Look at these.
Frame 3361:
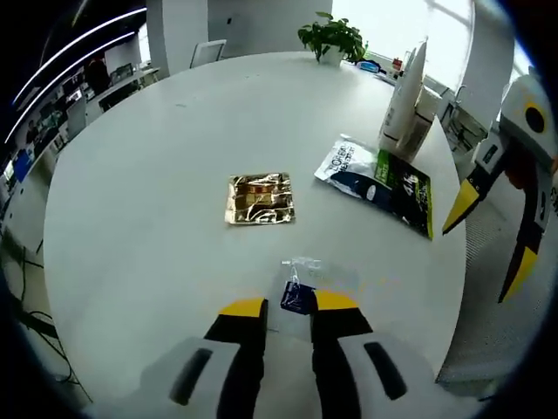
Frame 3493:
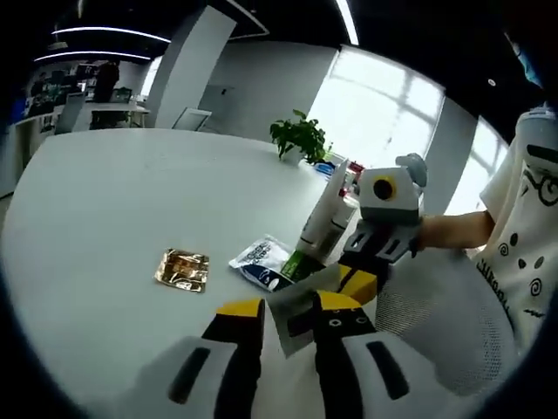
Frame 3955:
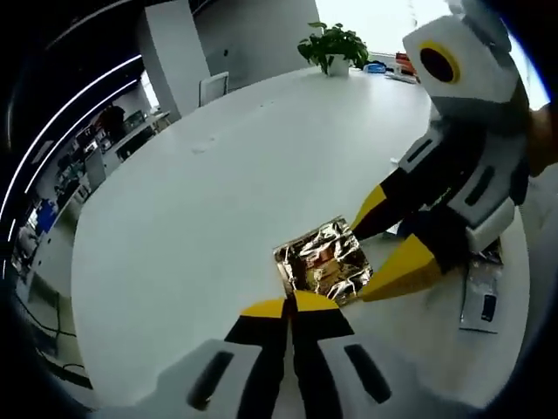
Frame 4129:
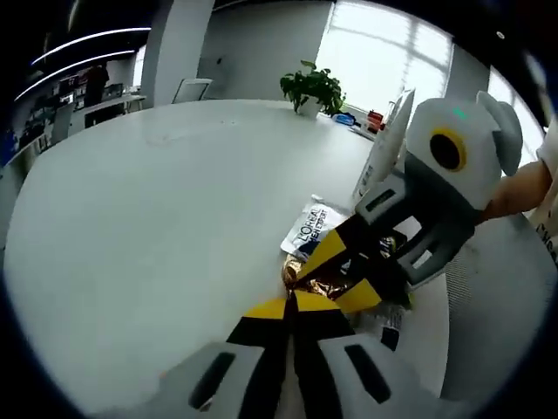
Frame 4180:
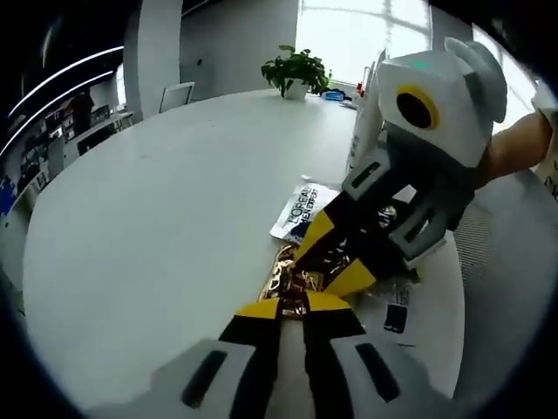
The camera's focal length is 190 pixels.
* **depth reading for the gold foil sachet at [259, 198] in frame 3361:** 7 inches
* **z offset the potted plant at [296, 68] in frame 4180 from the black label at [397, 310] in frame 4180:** 24 inches
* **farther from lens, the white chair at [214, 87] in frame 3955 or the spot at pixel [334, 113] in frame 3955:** the white chair at [214, 87] in frame 3955
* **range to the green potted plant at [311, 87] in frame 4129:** 31 inches
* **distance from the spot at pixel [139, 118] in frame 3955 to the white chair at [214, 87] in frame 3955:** 110 inches
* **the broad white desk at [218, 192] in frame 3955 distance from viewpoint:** 9 inches
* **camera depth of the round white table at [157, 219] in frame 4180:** 7 inches
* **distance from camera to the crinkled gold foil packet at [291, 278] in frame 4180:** 5 inches
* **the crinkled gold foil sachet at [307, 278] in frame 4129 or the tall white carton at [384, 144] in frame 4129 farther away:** the tall white carton
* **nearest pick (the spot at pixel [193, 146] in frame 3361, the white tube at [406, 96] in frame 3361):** the white tube at [406, 96] in frame 3361
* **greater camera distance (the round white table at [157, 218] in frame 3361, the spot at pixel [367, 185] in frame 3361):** the spot at pixel [367, 185] in frame 3361
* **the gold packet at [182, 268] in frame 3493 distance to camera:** 8 inches
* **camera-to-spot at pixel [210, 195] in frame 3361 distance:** 7 inches
